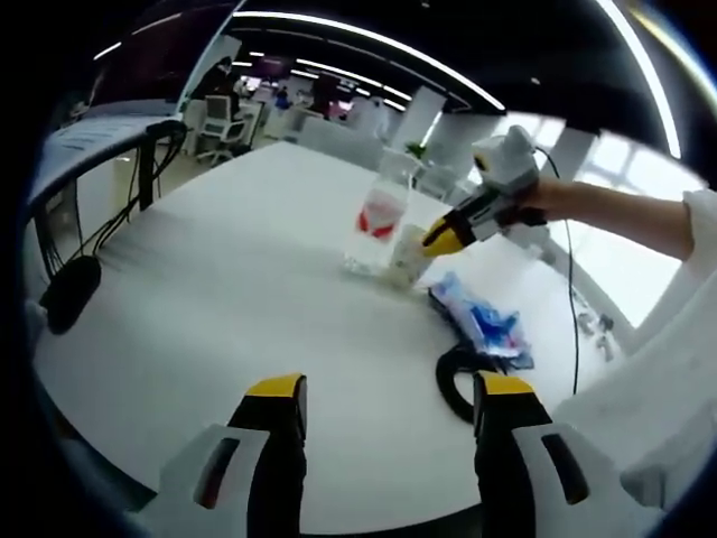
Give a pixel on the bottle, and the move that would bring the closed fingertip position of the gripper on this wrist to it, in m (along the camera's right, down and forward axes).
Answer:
(378, 226), offset (-0.002, -0.114, 0.177)

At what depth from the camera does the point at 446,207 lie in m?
1.110

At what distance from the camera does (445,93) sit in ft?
14.160

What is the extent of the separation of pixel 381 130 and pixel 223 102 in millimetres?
1910

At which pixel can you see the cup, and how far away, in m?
(407, 256), 0.333 m

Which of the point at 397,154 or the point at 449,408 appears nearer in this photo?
the point at 449,408

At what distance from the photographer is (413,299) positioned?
355 millimetres

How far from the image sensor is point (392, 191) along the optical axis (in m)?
0.282

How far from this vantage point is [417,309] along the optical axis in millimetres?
338

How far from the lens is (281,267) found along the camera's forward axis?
0.926 feet

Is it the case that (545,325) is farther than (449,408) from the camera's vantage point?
Yes

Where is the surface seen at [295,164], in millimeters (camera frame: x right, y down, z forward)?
(-277, -358, 666)

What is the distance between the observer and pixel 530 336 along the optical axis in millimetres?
436

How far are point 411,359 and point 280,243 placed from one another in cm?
23.6

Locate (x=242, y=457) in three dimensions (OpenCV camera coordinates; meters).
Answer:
(-0.040, 0.052, 0.044)

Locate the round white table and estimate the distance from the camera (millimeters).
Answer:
[225,291], 211 millimeters

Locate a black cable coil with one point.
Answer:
[457, 378]

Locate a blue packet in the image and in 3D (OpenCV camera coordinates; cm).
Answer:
(482, 319), at (13.6, 5.9, 29.9)

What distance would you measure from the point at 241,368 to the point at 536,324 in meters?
0.617

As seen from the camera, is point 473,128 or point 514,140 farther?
point 473,128

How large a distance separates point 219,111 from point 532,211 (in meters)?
3.057

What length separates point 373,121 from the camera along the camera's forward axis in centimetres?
228.1
